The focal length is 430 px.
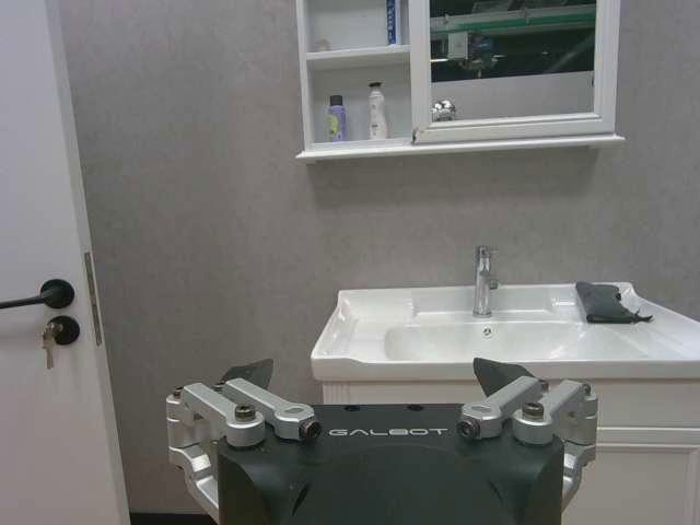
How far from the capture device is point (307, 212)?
122.4 centimetres

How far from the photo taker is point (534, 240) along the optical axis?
117.3 cm

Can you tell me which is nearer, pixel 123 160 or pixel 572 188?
pixel 572 188

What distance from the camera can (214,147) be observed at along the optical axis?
4.011ft

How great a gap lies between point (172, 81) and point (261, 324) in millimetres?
742

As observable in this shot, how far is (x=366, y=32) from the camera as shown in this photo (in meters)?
1.130

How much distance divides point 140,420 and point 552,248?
1.378m

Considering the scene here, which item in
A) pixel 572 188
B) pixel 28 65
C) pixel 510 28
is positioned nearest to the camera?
pixel 28 65

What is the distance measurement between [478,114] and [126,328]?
3.968ft

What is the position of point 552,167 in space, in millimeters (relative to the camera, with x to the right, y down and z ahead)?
(532, -266, 1138)

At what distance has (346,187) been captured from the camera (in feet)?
3.939

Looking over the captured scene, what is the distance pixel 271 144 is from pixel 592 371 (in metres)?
0.950

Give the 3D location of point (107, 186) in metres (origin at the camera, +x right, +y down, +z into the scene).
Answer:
(-0.733, -0.244, 1.275)

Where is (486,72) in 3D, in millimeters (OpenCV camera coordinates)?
(326, -478, 1045)

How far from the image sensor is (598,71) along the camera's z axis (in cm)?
99.2

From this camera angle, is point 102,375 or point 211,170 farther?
point 211,170

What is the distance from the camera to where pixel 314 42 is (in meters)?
1.144

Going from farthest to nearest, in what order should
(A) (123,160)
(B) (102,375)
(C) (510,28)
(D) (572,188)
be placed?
(A) (123,160) → (D) (572,188) → (C) (510,28) → (B) (102,375)

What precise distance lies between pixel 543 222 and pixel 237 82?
92.3cm

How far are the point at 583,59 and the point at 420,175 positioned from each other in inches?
18.37

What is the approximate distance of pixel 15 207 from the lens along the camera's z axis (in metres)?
0.703

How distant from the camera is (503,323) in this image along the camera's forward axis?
3.620 feet

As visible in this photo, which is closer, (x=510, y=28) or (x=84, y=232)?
(x=84, y=232)
